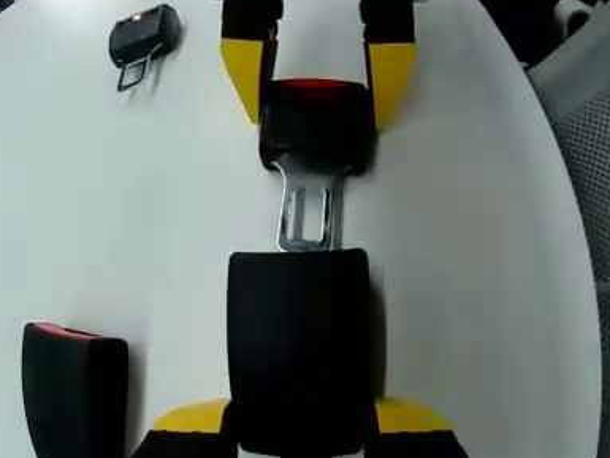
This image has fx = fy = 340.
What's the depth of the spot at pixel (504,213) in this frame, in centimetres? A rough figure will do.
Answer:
Approximately 14 cm.
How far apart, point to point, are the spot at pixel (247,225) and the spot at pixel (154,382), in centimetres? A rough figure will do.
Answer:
Approximately 8 cm.
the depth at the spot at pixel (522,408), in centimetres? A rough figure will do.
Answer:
Approximately 11 cm.
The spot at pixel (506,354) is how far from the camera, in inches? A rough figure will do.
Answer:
Approximately 5 in.
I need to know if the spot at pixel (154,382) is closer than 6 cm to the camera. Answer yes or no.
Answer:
No.
